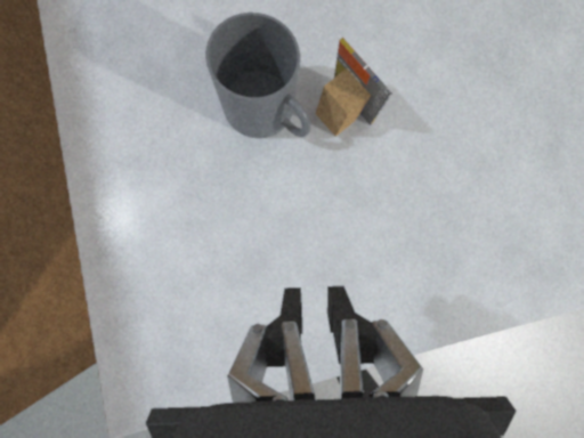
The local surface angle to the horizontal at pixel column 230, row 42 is 90°.
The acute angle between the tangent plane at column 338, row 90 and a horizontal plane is 1°.
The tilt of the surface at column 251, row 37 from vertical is 0°.
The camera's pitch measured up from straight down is 7°.
